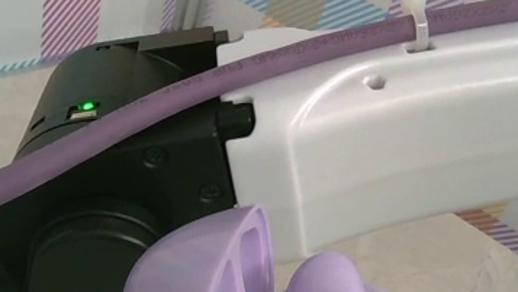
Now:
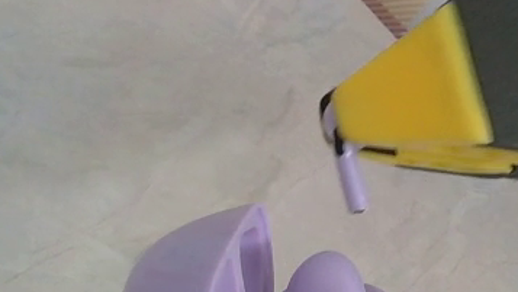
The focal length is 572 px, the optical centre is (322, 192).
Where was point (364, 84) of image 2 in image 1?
moved
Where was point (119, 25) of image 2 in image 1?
hidden
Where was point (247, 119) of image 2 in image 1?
hidden
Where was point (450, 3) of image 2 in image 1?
moved
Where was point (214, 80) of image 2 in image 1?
hidden
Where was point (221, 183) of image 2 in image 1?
hidden
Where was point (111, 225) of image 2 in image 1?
out of view
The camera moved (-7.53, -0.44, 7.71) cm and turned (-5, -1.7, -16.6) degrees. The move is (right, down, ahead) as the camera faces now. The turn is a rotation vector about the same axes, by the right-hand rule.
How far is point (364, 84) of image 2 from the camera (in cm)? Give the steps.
In image 1: it moved, so can't triangulate
Estimated depth ≈ 14.5 cm
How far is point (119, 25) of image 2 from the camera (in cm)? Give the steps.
In image 1: hidden, so can't triangulate
Estimated depth ≈ 44.6 cm
